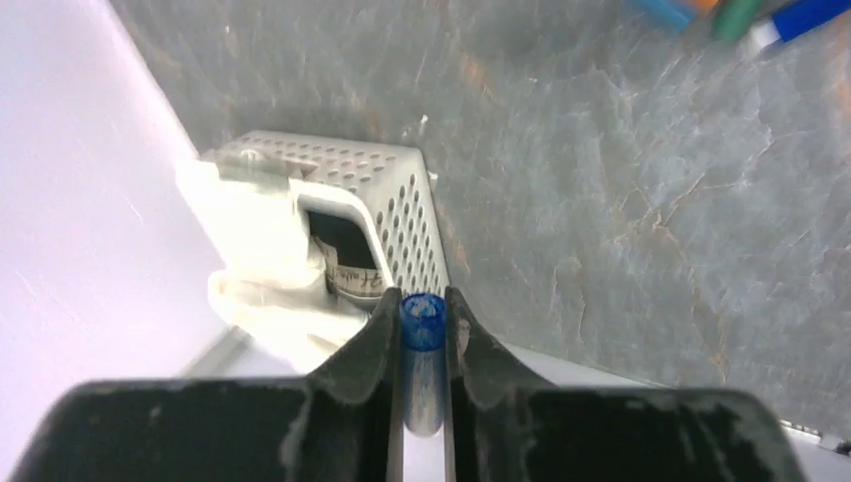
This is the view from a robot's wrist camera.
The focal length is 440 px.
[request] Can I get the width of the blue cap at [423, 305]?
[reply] 0.011 meters.
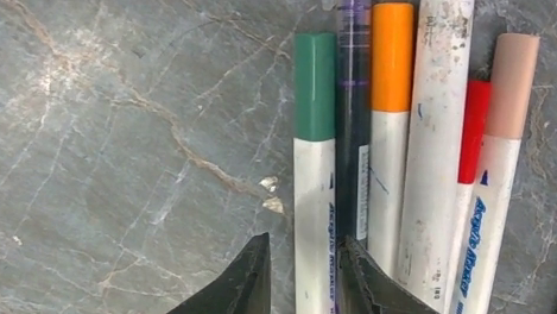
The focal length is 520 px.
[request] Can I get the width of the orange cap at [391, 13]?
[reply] 0.012 meters.
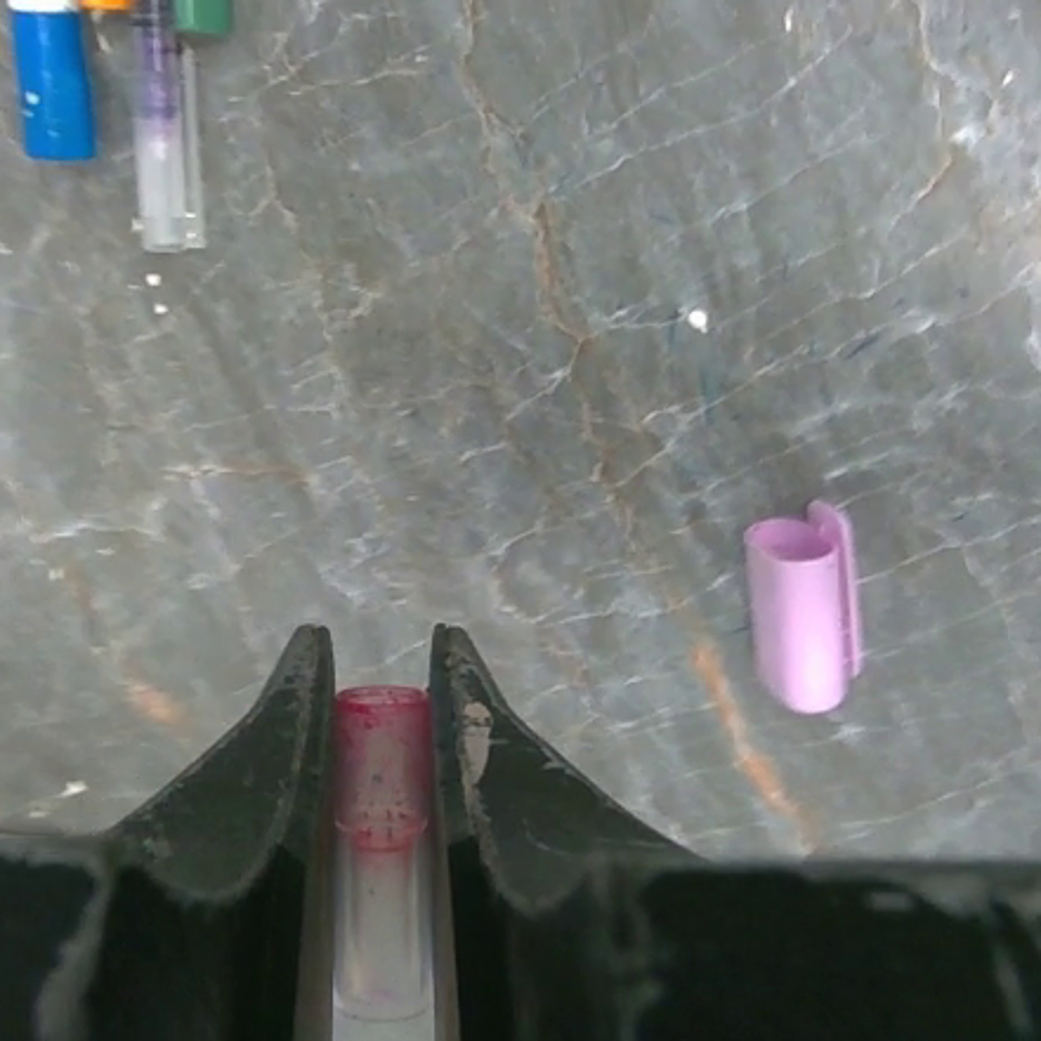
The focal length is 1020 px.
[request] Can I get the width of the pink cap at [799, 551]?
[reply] 0.022 meters.
